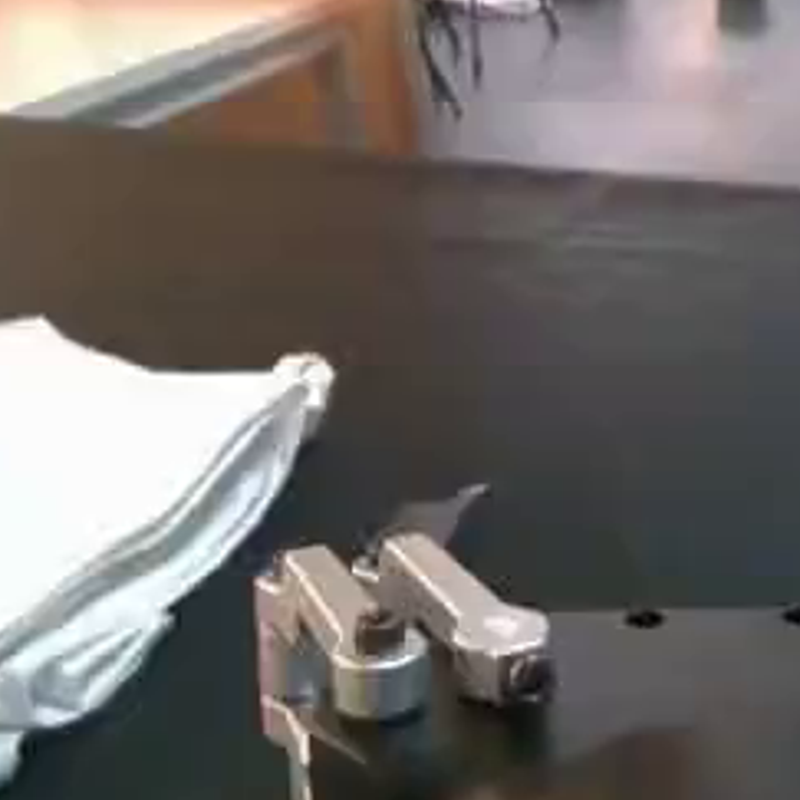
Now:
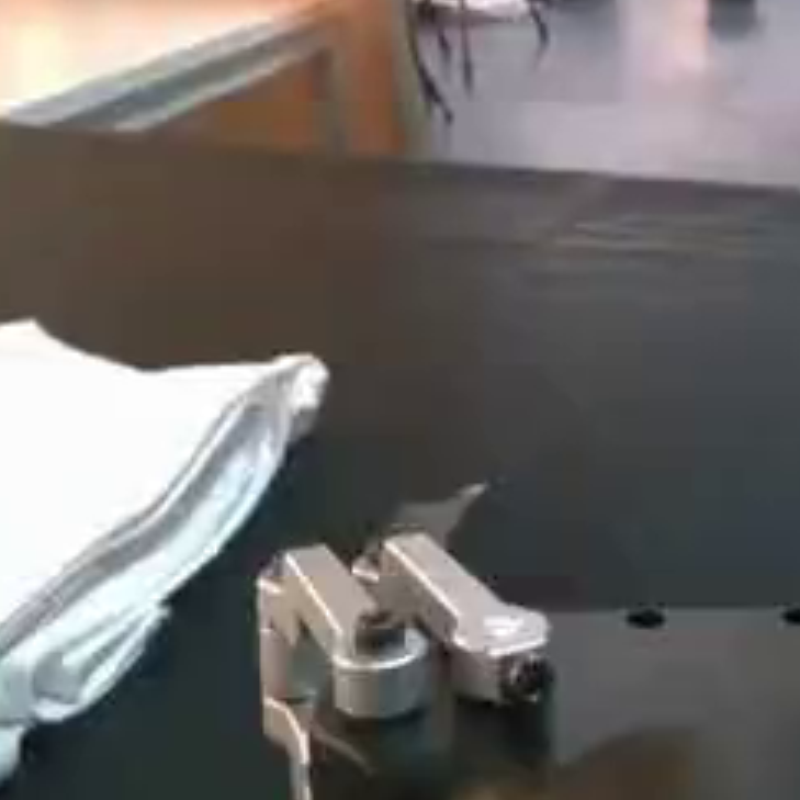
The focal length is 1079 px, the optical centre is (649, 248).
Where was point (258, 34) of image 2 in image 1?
[268, 30]
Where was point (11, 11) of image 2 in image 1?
[21, 6]
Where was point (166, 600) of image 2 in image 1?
[169, 609]
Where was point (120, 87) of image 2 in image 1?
[128, 83]
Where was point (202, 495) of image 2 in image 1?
[212, 507]
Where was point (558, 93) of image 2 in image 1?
[567, 91]
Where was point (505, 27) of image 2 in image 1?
[515, 24]
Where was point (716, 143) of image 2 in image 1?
[725, 141]
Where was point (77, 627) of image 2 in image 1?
[79, 635]
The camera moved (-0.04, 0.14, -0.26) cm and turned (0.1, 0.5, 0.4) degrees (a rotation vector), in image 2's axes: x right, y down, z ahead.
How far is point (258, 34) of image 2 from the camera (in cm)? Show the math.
In image 1: (268, 30)
Lens distortion: small
Corrected for the turn = (268, 30) rotated by (-0.1, -0.5, -0.4) degrees = (256, 34)
Parallax in x = 256 − 258 = -2 px, too small to triangulate
Depth ≈ 117.3 cm
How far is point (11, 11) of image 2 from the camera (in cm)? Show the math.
In image 1: (21, 6)
Lens distortion: too large to triangulate
Depth ≈ 127.6 cm
